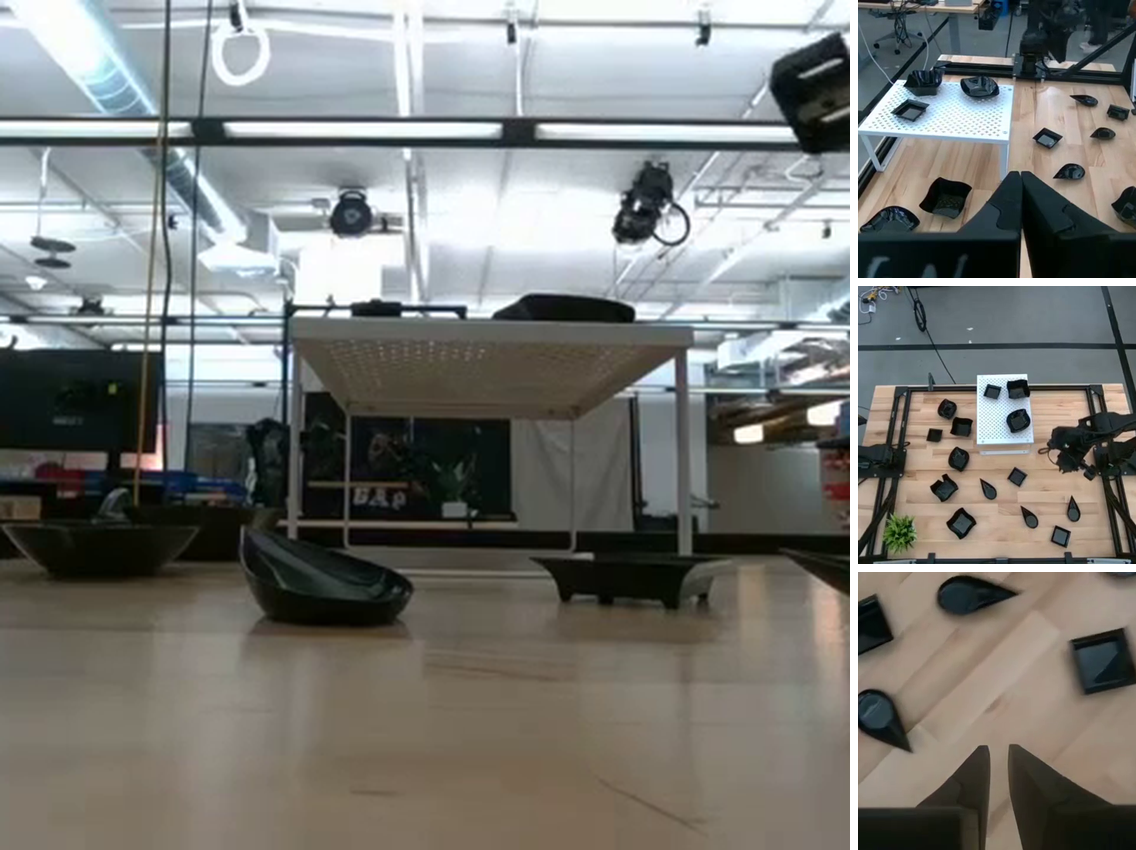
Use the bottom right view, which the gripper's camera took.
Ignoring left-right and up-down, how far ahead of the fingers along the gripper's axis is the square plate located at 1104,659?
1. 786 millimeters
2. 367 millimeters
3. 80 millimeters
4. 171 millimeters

4

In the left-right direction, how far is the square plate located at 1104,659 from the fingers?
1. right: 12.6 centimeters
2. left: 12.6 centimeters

1

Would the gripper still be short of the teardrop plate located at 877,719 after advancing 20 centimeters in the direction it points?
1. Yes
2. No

2

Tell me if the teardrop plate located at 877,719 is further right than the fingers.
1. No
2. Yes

1

